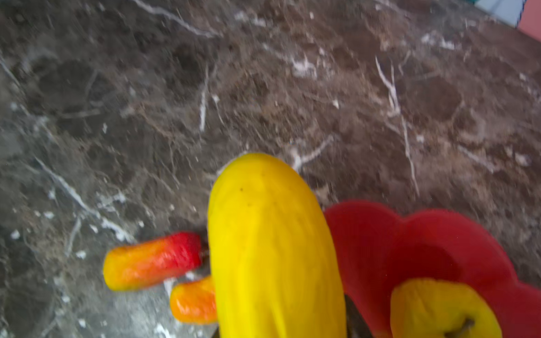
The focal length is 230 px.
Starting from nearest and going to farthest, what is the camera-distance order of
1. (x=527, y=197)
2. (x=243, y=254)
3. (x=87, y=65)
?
1. (x=243, y=254)
2. (x=527, y=197)
3. (x=87, y=65)

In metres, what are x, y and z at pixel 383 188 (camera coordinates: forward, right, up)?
(0.233, 0.118, -0.019)

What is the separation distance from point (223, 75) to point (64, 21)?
0.766ft

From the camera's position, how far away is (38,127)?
0.925ft

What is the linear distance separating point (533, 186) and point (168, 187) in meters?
0.382

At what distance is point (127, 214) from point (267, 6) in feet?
1.000

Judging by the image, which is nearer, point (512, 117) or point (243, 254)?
point (243, 254)

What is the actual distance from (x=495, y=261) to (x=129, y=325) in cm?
29.8

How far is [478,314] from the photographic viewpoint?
13.4 centimetres

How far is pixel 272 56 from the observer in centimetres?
30.0

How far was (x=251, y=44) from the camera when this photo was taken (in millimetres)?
309

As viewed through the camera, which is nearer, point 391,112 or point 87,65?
point 391,112

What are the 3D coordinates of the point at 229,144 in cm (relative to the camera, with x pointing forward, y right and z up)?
(26.1, -4.3, 2.5)

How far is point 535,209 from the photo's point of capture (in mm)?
214

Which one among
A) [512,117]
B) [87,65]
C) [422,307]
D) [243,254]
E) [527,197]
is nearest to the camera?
[243,254]

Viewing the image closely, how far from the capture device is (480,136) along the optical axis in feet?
0.805

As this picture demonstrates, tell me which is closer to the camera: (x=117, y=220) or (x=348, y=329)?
(x=348, y=329)

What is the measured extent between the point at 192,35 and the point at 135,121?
0.132 meters

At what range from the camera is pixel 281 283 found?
6.7cm

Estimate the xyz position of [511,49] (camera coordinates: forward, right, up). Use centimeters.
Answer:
(28.5, 32.0, 14.9)

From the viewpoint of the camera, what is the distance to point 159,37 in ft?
1.051

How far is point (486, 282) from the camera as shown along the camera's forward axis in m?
0.165

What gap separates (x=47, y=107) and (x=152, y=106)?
0.119m
